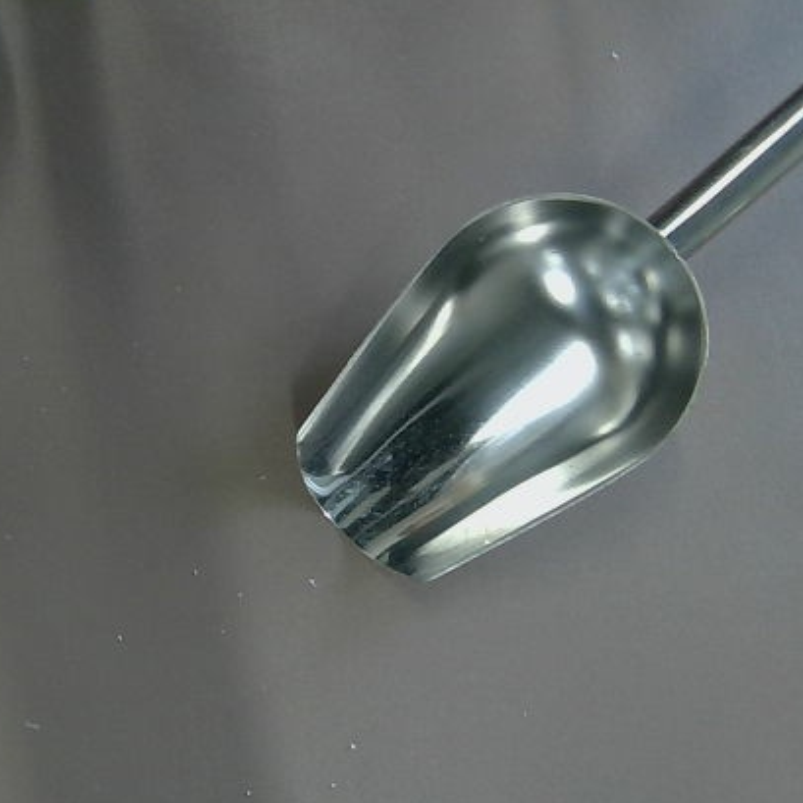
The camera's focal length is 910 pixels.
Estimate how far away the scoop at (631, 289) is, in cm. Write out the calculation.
Real size: about 7.6 cm
Edge pixels: (532, 199), (706, 358)
Size in pixels = sqrt((706 - 532)^2 + (358 - 199)^2) = 236 px
Distance from the camera = focal length * real size / size in pixels = 910 * 7.6 / 236 = 29.3 cm
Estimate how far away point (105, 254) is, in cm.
33.8
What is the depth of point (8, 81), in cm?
33.9
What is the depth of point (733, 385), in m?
0.332
